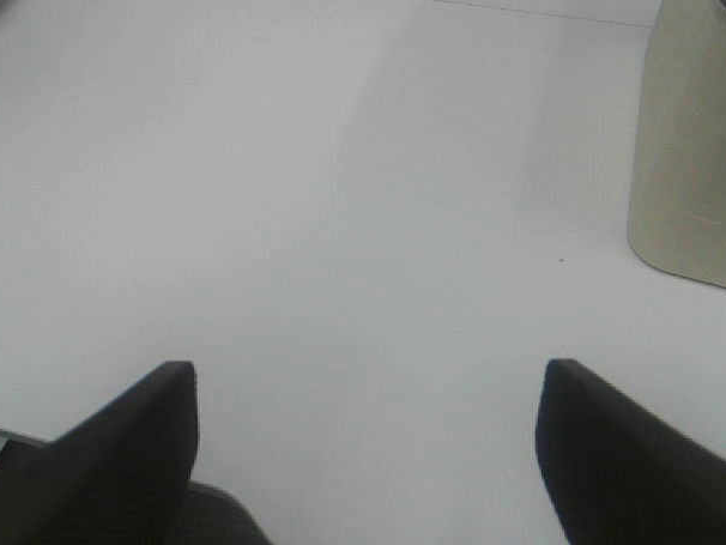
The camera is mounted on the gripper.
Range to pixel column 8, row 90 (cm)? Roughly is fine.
54 cm
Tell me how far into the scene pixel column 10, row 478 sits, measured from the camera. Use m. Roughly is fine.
0.08 m
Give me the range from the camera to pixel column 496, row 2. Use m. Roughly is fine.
0.65 m
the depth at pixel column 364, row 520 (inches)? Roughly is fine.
13 in
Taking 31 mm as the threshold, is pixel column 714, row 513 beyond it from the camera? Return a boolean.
true
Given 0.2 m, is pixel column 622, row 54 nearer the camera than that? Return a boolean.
false
